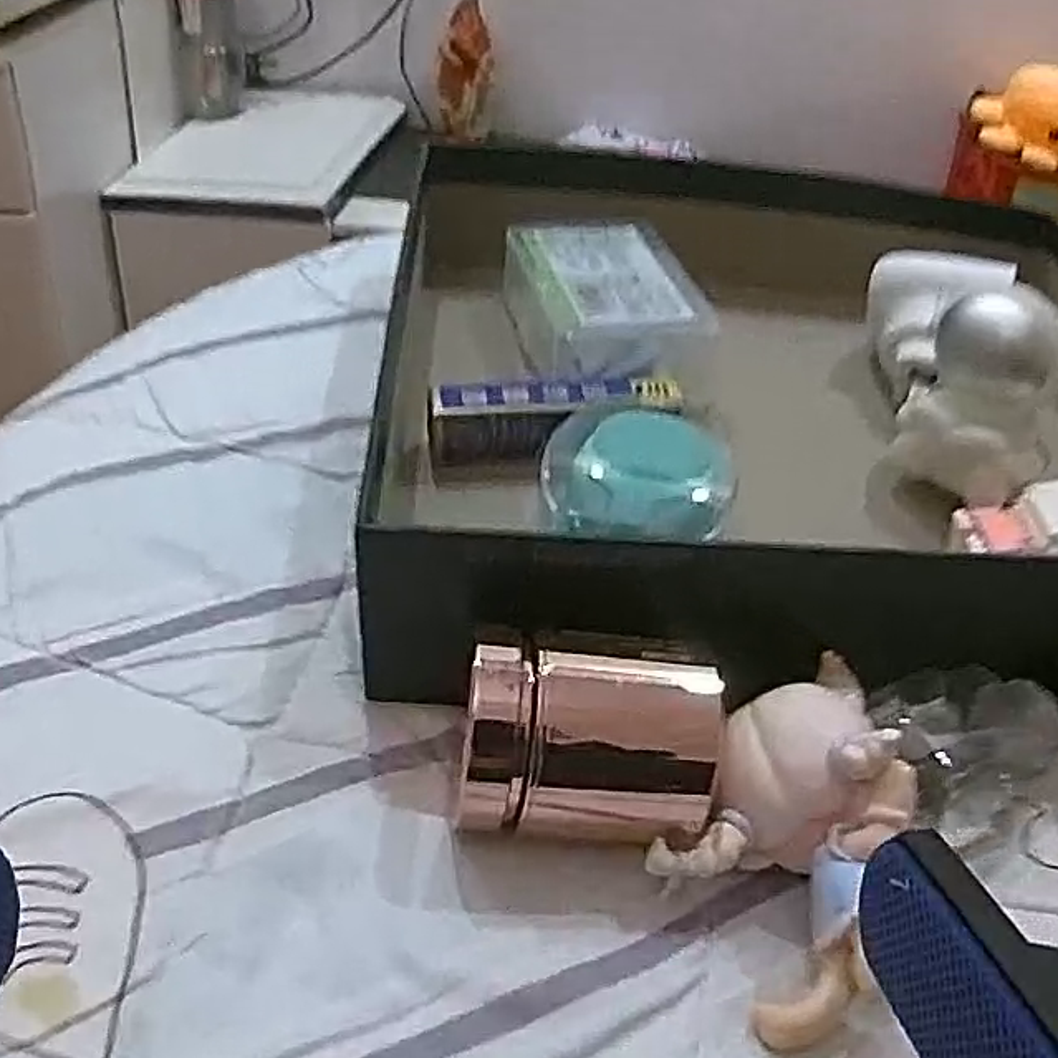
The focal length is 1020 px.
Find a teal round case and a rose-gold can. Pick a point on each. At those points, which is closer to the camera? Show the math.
Teal round case: pixel (638, 476), depth ≈ 26.5 cm
Rose-gold can: pixel (588, 757), depth ≈ 19.5 cm
Depths: 19.5 < 26.5
Closer to the camera: rose-gold can
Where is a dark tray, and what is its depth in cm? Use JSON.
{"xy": [787, 600], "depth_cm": 21.7}
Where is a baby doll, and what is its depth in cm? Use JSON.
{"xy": [803, 798], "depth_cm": 19.2}
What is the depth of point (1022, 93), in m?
1.024
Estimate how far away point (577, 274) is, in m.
0.342
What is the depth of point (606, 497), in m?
0.261
